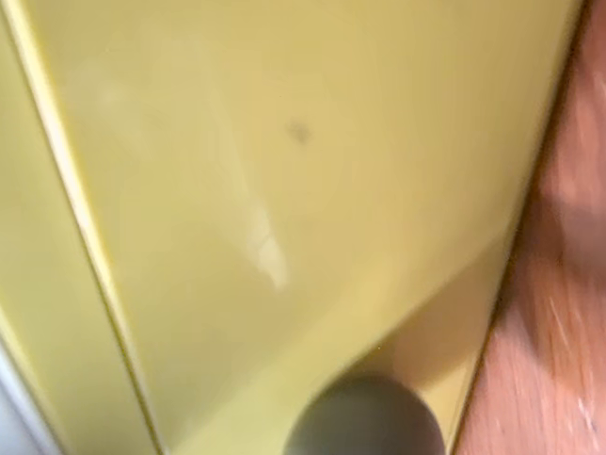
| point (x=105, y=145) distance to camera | 6.6 cm |
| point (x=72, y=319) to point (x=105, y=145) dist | 2.1 cm |
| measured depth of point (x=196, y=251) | 7.7 cm |
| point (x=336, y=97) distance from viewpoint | 6.9 cm |
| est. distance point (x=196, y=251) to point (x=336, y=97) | 2.2 cm |
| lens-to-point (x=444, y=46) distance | 6.9 cm |
